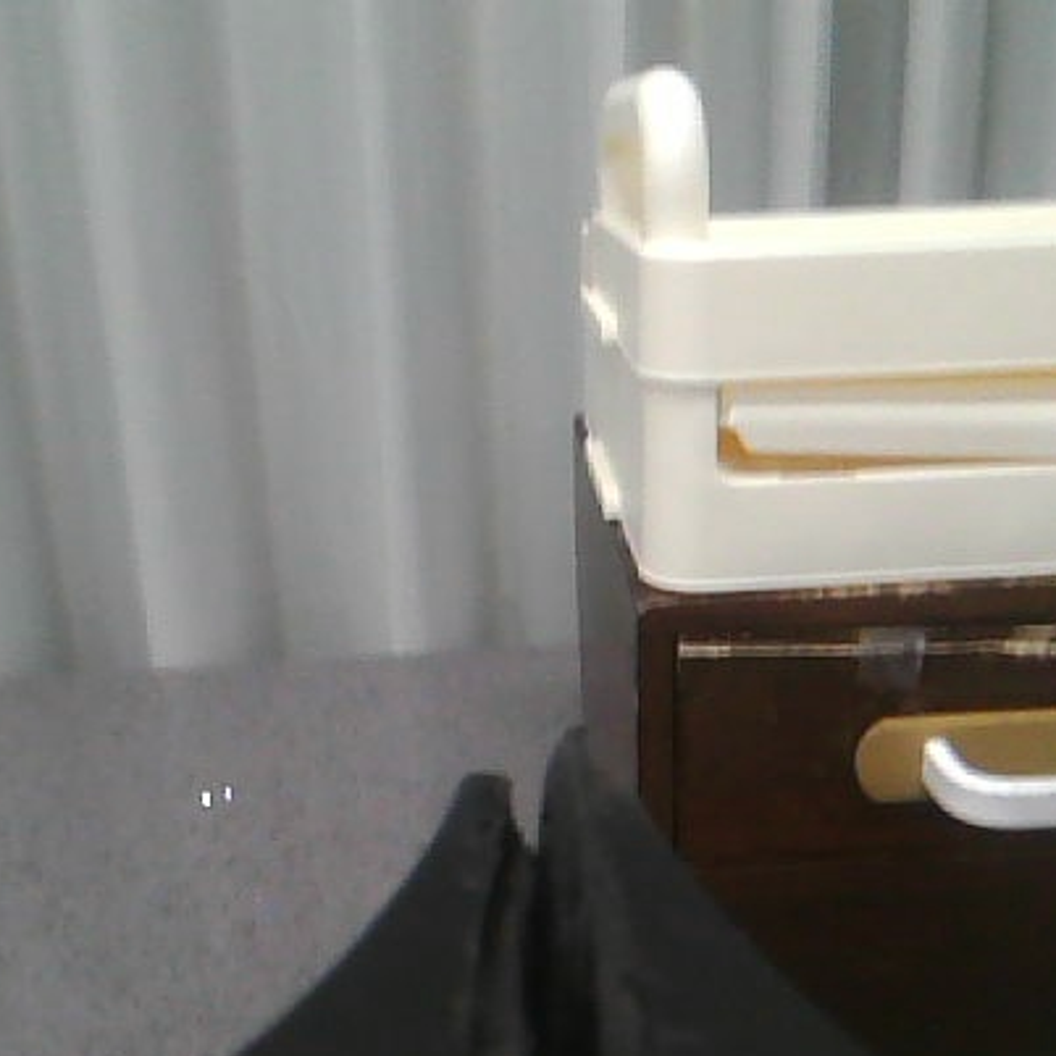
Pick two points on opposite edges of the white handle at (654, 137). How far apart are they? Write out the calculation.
True span ≈ 5.0 cm
Opposite edges: (654, 69), (654, 237)
Span in the image = 237 − 69 = 168 px
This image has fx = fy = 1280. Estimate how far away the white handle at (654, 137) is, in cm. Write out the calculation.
Distance from the camera = focal length × true span / span in the image = 1280 × 5.0 / 168 = 38.1 cm
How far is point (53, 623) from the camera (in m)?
0.841
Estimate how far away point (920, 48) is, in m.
0.757
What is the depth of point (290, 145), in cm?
74.3
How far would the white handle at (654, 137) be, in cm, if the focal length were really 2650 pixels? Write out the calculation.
Distance from the camera = focal length × true span / span in the image = 2650 × 5.0 / 168 = 78.9 cm
